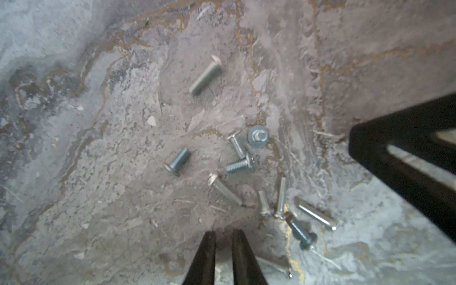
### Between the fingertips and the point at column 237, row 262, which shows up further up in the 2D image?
The fingertips

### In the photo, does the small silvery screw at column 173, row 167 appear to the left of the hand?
Yes

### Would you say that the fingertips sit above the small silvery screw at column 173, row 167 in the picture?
No

